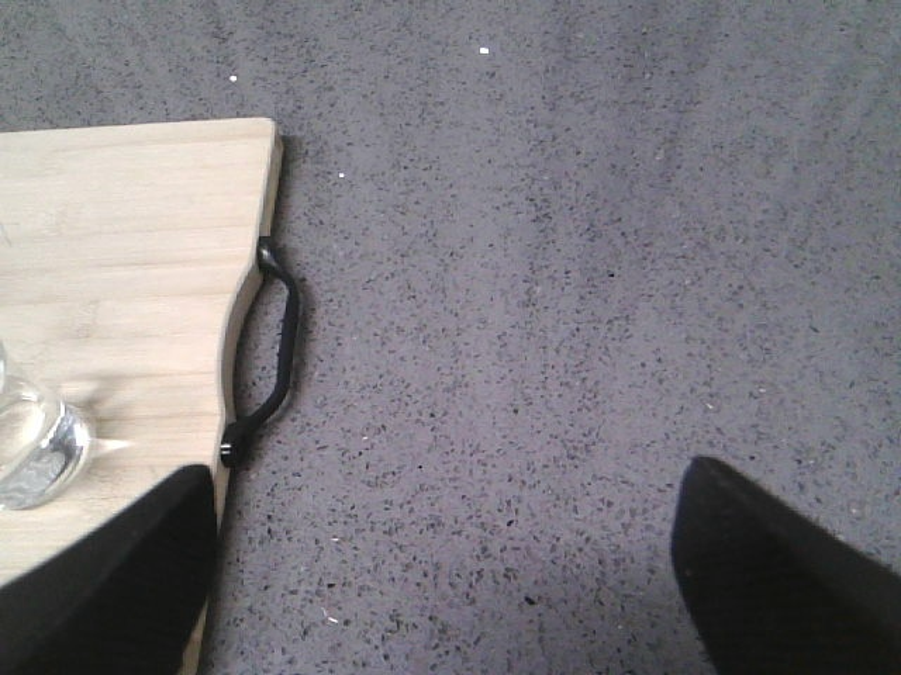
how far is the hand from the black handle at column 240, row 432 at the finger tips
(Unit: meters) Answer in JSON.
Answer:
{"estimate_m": 0.181}
